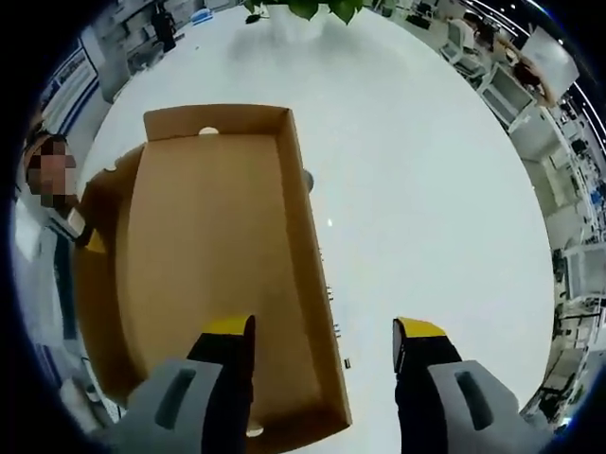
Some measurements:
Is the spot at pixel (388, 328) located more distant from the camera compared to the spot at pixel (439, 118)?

no

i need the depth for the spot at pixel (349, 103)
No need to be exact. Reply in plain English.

It's roughly 276 mm from the lens.

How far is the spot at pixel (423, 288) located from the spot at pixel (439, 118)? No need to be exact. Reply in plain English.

I'd say 318 mm.

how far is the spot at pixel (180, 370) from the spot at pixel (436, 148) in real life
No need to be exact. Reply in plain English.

It comes to 381 mm.

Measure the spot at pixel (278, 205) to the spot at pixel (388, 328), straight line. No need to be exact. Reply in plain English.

Roughly 177 mm in a straight line.

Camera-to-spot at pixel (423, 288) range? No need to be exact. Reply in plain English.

That's 209 mm.

